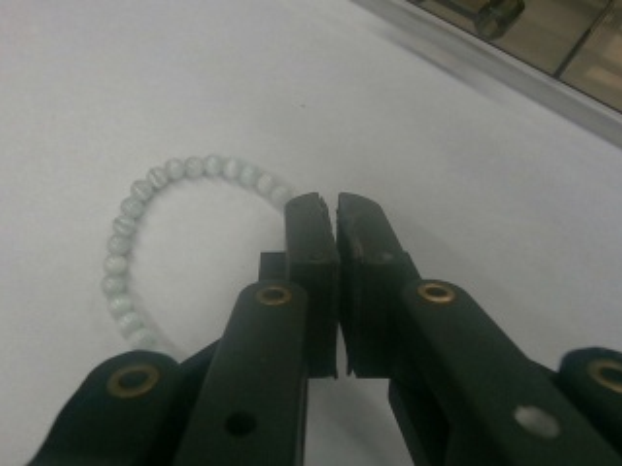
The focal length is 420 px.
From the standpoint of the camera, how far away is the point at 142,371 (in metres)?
0.060

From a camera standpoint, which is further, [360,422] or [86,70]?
[86,70]

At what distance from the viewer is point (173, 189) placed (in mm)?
122

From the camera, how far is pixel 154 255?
0.114 metres

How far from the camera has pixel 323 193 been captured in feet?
0.395

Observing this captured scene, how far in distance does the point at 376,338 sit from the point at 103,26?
142 millimetres

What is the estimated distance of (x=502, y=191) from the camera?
0.398 feet

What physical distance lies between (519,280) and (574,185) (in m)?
0.035

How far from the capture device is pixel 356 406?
0.326 ft

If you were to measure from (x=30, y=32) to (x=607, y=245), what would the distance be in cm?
19.5

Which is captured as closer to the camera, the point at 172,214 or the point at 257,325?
the point at 257,325

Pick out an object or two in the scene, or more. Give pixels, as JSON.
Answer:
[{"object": "bracelet", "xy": [125, 233]}, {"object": "smoky transparent drawer box", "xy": [587, 59]}]

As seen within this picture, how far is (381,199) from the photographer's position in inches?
4.73

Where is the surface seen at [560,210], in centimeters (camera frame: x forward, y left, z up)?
(11.9, -6.9, 0.6)

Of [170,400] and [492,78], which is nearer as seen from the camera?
[170,400]

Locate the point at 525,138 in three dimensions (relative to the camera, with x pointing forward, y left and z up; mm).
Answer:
(128, -64, 28)

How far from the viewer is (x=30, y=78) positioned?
13.6 cm
